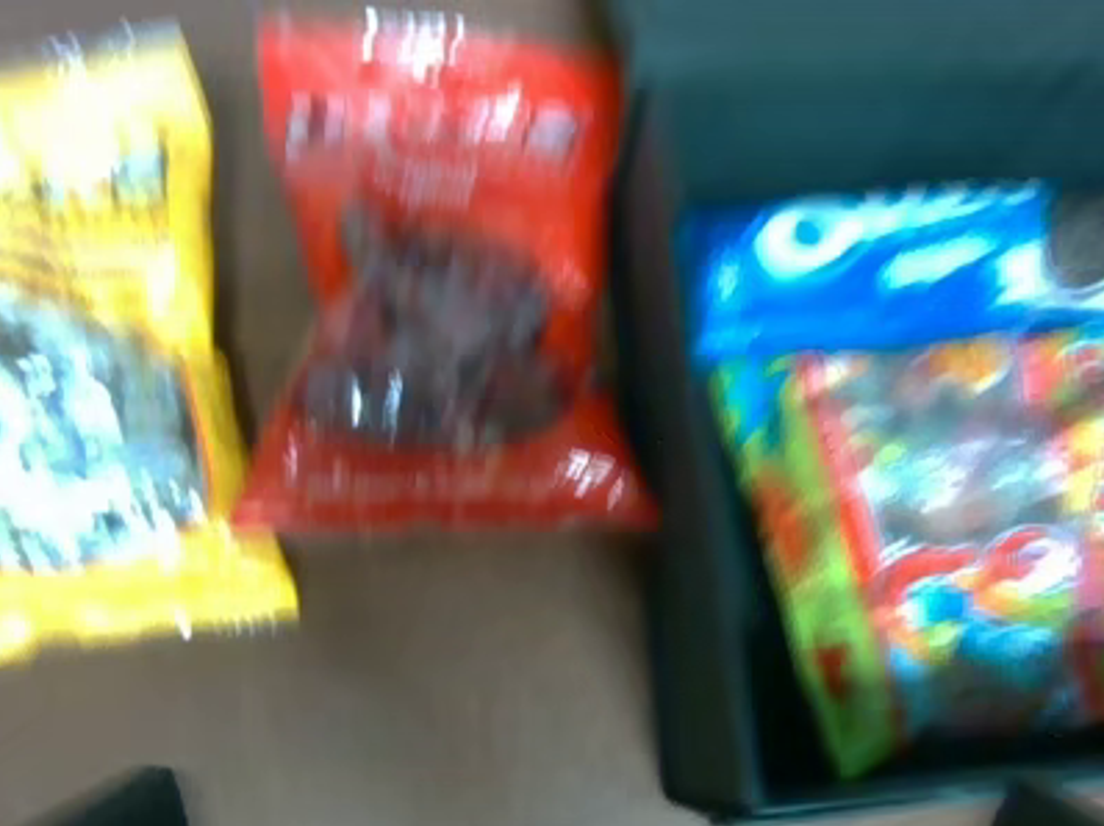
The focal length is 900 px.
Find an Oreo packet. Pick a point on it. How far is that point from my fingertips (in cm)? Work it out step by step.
Where the fingertips would meet: at (572, 818), depth ≈ 9.5 cm
Oreo packet: at (922, 264), depth ≈ 26.7 cm
Forward = object depth - fingertip depth = 26.7 - 9.5 = 17.2 cm
Right of the fingertips ≈ 10.2 cm
Down from the fingertips ≈ -10.4 cm
Total distance = sqrt(forward^2 + right^2 + down^2) = sqrt(17.2^2 + 10.2^2 + (-10.4)^2) = 22.5 cm
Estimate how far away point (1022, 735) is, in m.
0.245
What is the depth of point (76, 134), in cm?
24.8
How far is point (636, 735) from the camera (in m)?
0.260
